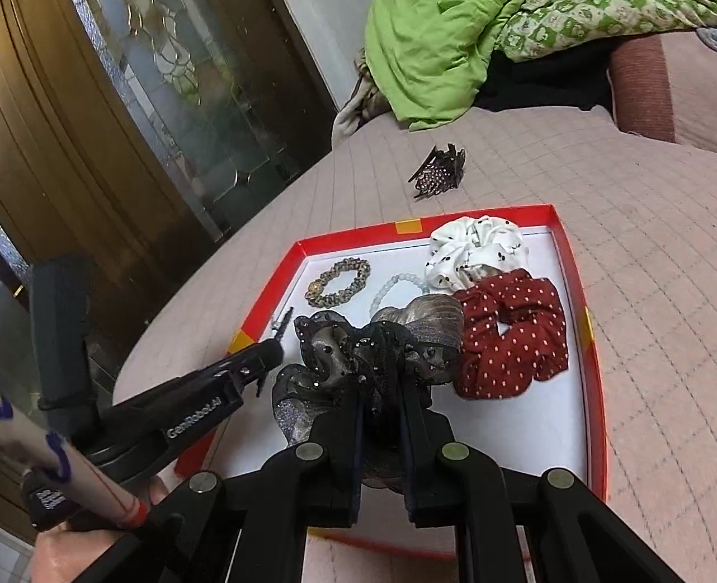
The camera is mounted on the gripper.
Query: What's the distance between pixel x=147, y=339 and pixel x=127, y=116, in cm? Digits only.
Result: 58.2
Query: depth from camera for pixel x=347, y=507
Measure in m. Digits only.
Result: 0.064
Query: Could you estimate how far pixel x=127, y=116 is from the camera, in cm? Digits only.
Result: 61.7
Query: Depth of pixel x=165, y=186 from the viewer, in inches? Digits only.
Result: 29.2
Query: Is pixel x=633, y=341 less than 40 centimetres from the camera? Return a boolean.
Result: true
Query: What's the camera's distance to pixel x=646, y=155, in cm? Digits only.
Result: 30.5
